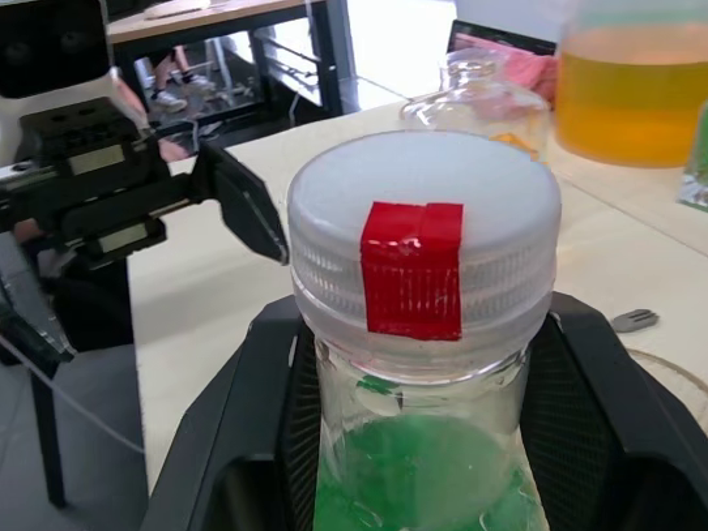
Please report the distance between the lens and the cap near x=425, y=242. Roughly is fine. Spell it out. fifty-eight millimetres
Which is nearer to us in this shot, pixel x=137, y=303 or pixel x=391, y=231? pixel x=391, y=231
How much farther into the scene does pixel x=50, y=149 lie than pixel x=408, y=377? Roughly is fine. Spell it out. one hundred ten millimetres
